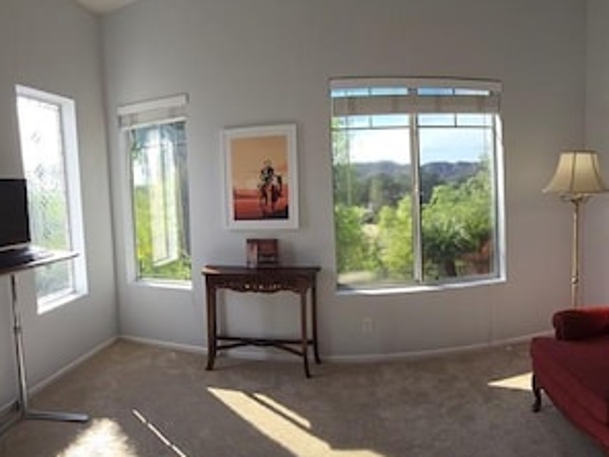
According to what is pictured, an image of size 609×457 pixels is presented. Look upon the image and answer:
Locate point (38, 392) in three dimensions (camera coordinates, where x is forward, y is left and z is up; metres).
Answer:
(3.17, 1.76, -1.09)

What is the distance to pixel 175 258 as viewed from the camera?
4.02 m

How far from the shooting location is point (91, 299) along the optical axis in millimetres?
3831

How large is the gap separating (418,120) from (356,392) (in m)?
2.03

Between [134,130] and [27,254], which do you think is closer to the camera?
[27,254]

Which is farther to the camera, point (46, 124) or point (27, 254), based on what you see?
point (46, 124)

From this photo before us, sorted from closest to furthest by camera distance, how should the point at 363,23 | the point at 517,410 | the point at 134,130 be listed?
the point at 517,410, the point at 363,23, the point at 134,130

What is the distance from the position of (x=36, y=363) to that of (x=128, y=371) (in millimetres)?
591

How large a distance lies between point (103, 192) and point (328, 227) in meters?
1.93

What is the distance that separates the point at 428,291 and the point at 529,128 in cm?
148

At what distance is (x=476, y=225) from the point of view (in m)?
3.70

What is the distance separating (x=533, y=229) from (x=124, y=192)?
337 centimetres

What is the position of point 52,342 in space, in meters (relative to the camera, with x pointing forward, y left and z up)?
(3.37, 1.77, -0.81)

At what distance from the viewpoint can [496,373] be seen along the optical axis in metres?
3.15

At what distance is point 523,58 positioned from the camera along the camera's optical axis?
3.56 meters

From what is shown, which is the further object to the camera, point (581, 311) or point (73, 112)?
point (73, 112)

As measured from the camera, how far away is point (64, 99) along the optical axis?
3.60 meters

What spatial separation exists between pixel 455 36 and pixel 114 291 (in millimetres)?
3444

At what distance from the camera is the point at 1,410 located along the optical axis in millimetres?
2872

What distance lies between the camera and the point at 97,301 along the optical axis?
3914 mm

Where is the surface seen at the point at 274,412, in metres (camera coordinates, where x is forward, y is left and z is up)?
(2.79, 0.17, -1.10)

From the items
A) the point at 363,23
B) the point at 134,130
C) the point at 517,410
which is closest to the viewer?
the point at 517,410

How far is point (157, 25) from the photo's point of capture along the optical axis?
12.4 feet
